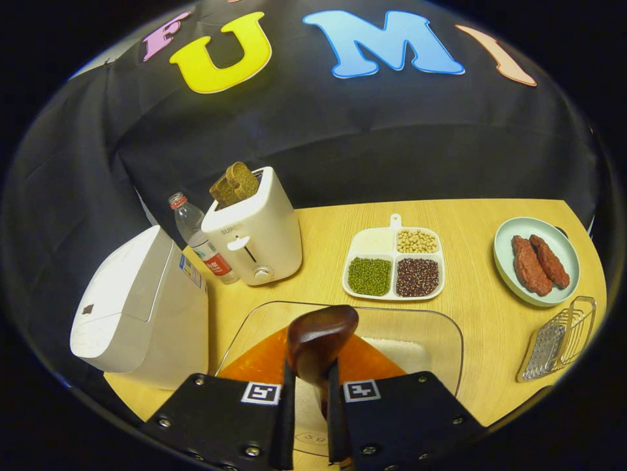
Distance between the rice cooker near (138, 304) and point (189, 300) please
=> ~10.6 centimetres
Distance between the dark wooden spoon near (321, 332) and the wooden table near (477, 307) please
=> ~25.6 centimetres
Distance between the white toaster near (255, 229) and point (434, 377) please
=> ~27.9 centimetres
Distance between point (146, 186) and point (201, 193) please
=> ~27.1 centimetres
